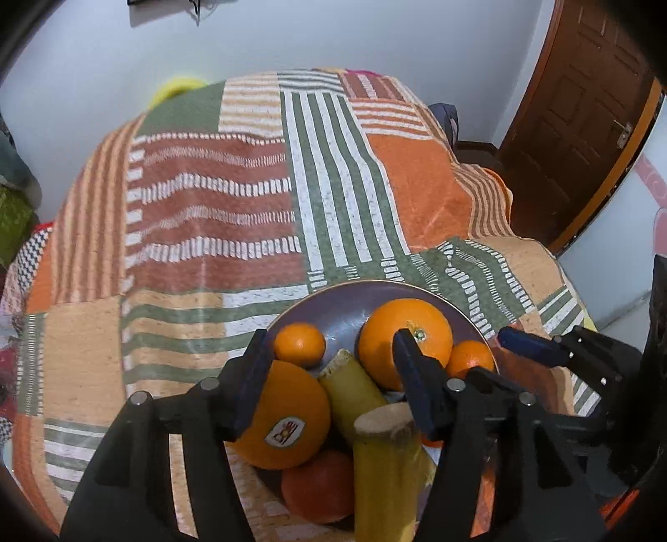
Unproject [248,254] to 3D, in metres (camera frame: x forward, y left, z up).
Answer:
(0.222, 0.078, 0.013)

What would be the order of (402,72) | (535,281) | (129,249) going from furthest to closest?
(402,72) > (535,281) > (129,249)

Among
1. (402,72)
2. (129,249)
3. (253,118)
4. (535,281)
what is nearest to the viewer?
(129,249)

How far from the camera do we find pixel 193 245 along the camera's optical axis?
192 millimetres

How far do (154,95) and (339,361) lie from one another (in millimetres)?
1116

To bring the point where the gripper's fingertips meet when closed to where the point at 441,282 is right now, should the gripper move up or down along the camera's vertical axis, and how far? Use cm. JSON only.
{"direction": "up", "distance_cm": 2.3}

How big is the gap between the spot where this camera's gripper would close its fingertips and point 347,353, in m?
0.035

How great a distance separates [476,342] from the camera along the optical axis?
0.509 ft

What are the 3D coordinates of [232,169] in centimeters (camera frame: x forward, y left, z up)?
(24.2, 10.8, 10.6)

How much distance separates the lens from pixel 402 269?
241 mm

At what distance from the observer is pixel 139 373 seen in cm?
13.4

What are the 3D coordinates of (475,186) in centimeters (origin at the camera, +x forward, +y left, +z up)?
(30.2, -19.5, 11.3)

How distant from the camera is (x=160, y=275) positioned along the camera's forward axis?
6.97 inches

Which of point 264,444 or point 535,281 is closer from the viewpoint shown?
point 264,444

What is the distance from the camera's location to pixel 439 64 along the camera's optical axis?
3.120 ft

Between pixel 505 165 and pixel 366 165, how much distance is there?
200.8cm

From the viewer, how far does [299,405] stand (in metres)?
0.112

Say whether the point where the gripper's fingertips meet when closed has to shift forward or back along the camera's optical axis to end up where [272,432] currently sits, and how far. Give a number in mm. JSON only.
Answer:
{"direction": "back", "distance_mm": 29}

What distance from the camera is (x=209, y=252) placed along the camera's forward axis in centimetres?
19.6

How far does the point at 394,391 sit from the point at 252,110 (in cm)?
35.4

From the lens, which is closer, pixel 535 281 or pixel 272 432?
pixel 272 432

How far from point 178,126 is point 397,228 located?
283 mm

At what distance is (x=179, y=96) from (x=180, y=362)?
1.158 feet

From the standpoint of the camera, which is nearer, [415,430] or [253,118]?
[415,430]

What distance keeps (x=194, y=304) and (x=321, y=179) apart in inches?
7.00

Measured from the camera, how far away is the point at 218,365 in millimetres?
171

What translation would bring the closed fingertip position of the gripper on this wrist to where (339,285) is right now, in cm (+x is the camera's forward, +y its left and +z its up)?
(6.5, -0.4, 2.2)
